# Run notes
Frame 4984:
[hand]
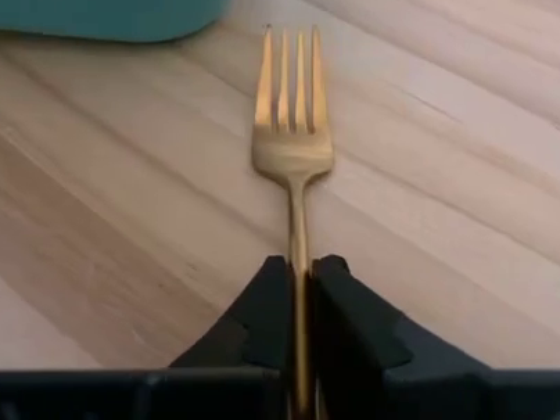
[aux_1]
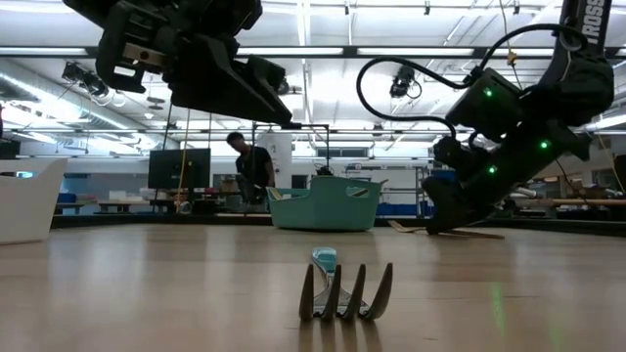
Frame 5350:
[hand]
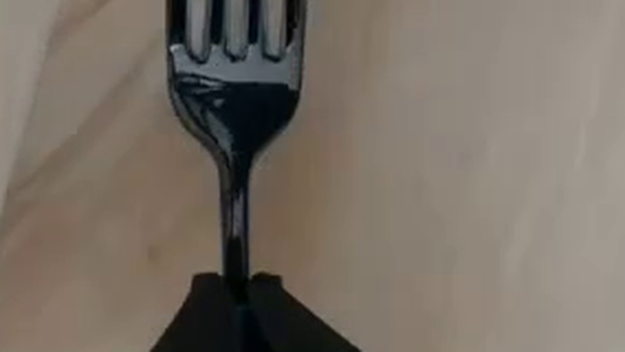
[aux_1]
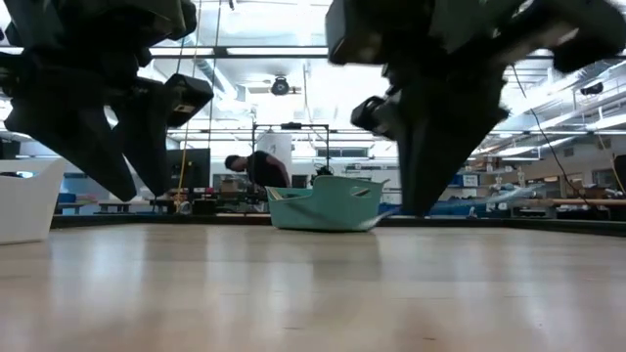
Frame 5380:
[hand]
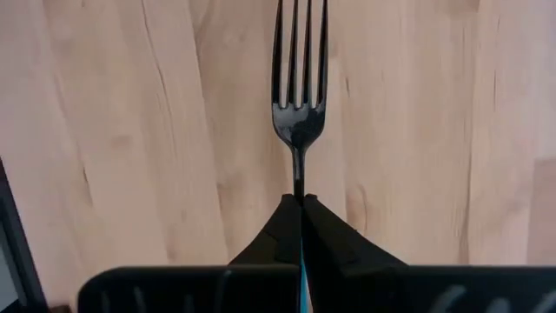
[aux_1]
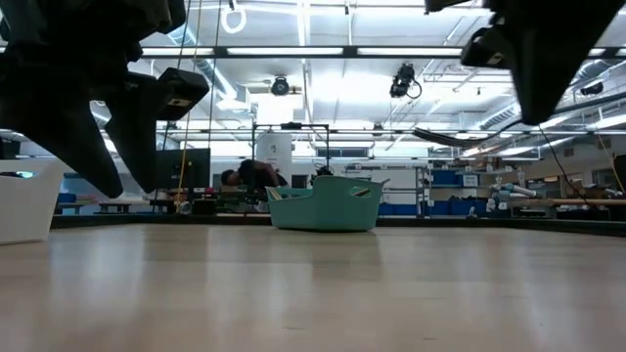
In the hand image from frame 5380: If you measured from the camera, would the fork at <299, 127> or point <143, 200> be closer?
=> the fork at <299, 127>
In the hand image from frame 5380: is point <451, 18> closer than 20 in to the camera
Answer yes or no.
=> yes
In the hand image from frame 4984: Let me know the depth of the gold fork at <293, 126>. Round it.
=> 5 in
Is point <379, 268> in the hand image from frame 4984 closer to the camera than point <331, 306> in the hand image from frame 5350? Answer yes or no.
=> yes
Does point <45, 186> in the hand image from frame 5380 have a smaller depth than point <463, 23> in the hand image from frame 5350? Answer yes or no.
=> no
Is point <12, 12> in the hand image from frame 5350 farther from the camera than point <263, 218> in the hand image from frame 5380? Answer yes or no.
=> no
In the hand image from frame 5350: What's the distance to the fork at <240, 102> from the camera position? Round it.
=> 4 in
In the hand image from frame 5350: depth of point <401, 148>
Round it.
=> 5 in
